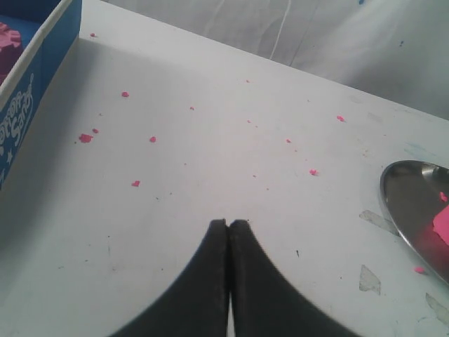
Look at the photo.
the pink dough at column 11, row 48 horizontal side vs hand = left
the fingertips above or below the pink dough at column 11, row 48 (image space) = below
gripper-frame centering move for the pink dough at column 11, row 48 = left by 239 mm and up by 44 mm
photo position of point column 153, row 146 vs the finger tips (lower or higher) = higher
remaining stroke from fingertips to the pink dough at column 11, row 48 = 305 mm
